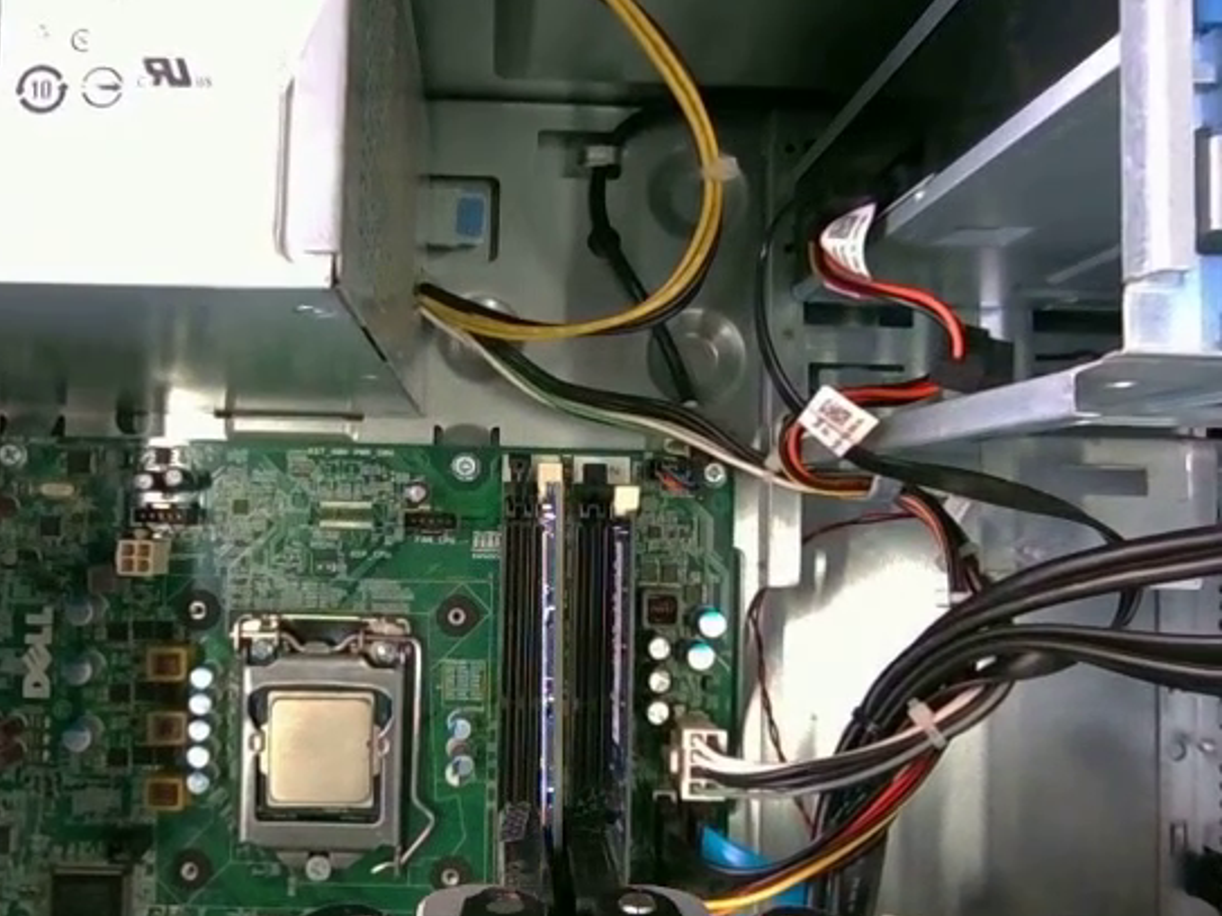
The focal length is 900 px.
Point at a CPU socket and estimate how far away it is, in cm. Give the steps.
Location: (325, 678)
Endpoints: (327, 617), (327, 854)
Size in pixels = 854 - 617 = 237 px
True size ≈ 6.7 cm
Depth = focal length * true size / size in pixels = 900 * 6.7 / 237 = 25.4 cm
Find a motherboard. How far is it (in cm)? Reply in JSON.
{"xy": [248, 685], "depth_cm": 25.2}
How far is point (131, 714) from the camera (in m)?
0.257
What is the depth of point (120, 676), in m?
0.257
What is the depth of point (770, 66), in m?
0.246
